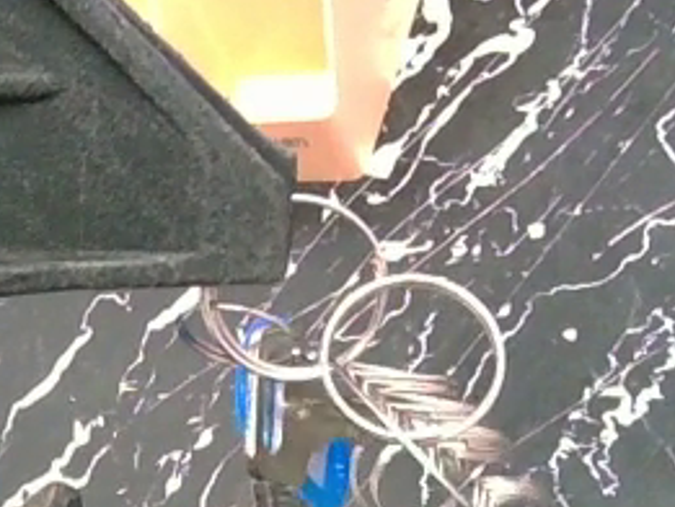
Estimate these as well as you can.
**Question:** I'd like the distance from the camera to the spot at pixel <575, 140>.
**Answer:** Approx. 426 millimeters.

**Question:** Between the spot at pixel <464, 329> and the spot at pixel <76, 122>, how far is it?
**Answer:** Approx. 293 millimeters.

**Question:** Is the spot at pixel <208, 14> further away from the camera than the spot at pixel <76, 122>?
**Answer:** Yes.

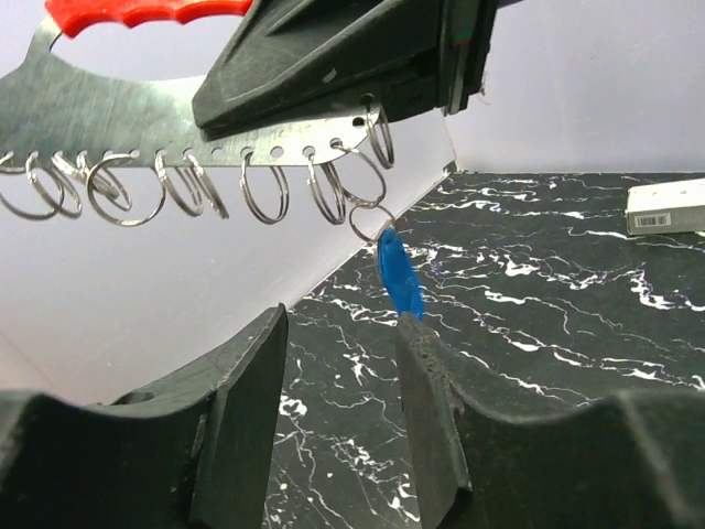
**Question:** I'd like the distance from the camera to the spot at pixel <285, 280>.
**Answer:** Approx. 710 millimeters.

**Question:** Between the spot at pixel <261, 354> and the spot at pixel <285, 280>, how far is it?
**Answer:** Approx. 605 millimeters.

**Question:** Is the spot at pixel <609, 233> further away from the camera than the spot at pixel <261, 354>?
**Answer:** Yes.

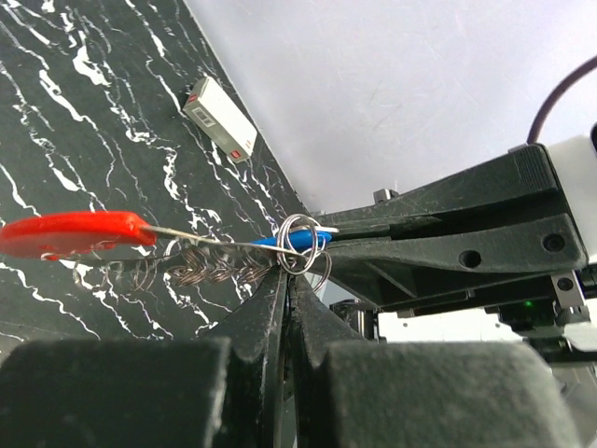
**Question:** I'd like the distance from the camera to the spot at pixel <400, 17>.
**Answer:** Approx. 518 millimeters.

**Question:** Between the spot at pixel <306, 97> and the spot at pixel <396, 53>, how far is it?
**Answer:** Approx. 161 millimeters.

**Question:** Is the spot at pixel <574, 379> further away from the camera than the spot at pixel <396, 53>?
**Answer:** Yes.

